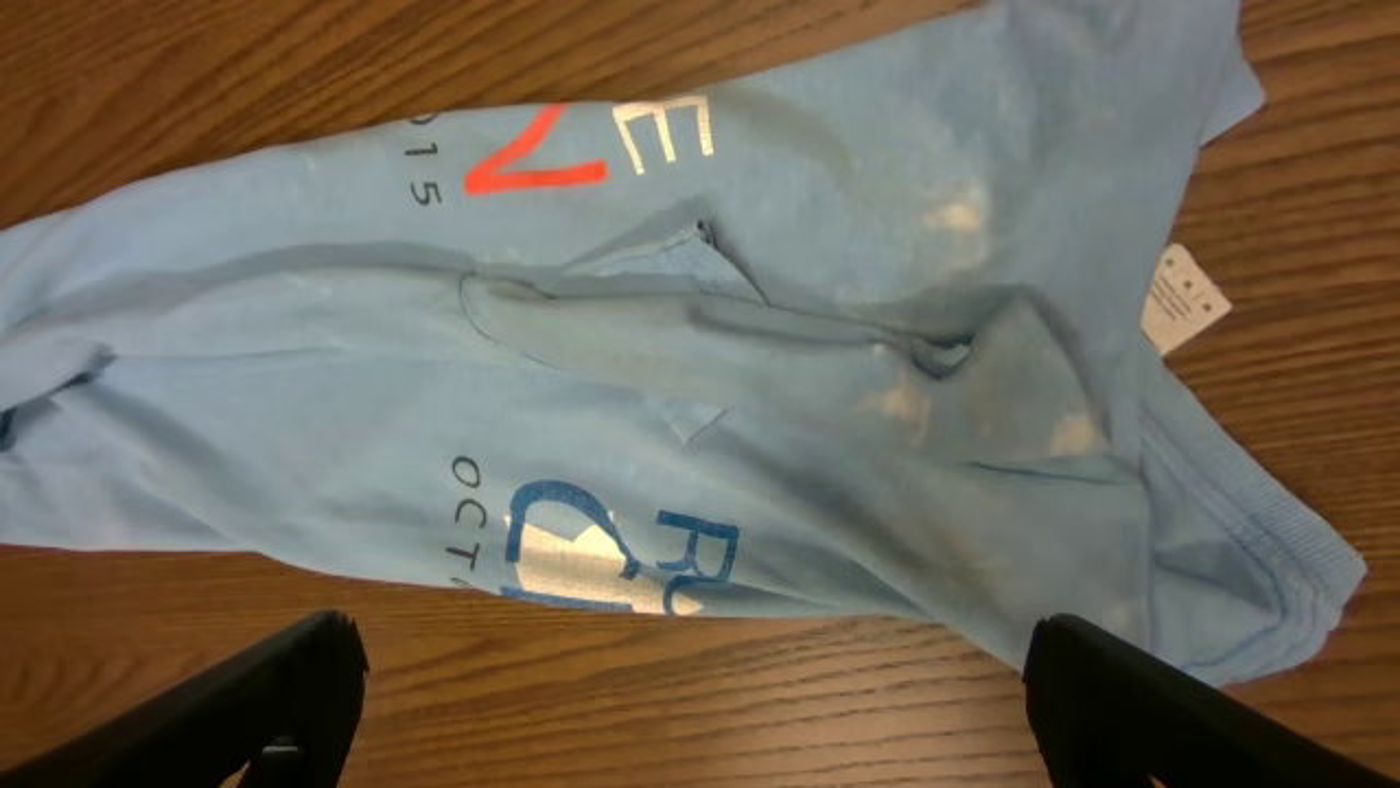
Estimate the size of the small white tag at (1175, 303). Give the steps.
True size ≈ 2.1 cm
Edge pixels: (1153, 277), (1198, 331)
Size in pixels = √((1198 - 1153)² + (331 - 277)²) = 70 px
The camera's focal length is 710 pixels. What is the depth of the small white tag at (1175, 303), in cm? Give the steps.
Depth = focal length · true size / size in pixels = 710 · 2.1 / 70 = 21.3 cm
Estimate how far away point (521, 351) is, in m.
0.263
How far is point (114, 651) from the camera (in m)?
0.389
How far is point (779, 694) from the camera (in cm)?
27.7
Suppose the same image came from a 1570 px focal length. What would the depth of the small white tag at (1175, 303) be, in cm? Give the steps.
Depth = focal length · true size / size in pixels = 1570 · 2.1 / 70 = 47.1 cm
